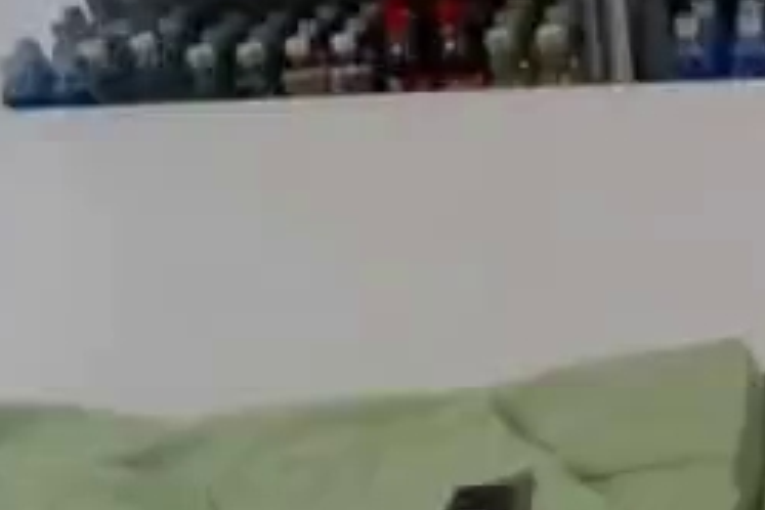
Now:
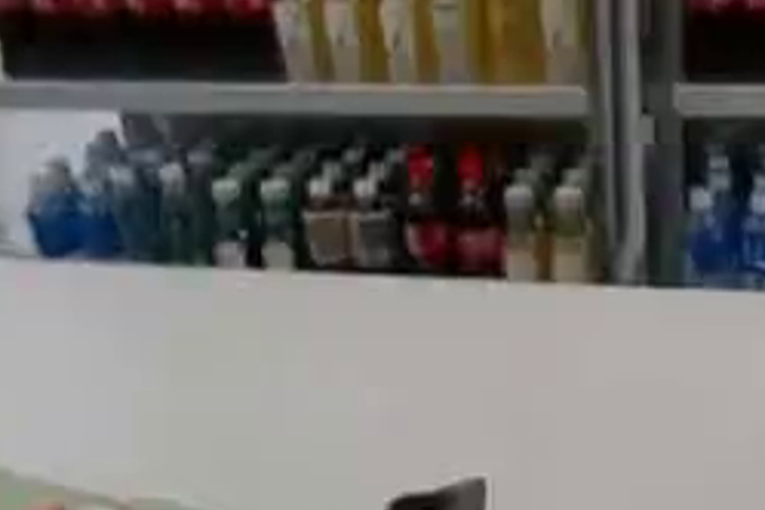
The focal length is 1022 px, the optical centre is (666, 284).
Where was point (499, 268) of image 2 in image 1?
hidden
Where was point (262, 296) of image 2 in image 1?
[245, 124]
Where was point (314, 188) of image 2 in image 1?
[291, 48]
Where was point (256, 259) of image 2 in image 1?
hidden
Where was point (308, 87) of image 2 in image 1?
out of view
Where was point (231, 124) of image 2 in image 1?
out of view
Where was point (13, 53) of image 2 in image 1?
out of view
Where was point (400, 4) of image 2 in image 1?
out of view
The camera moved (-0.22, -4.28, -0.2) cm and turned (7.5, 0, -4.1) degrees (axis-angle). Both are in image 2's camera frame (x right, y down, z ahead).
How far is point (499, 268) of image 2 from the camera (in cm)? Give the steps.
Match in image 1: hidden, so can't triangulate
Estimated depth ≈ 144.9 cm
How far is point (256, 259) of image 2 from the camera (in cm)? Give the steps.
Match in image 1: hidden, so can't triangulate
Estimated depth ≈ 148.6 cm
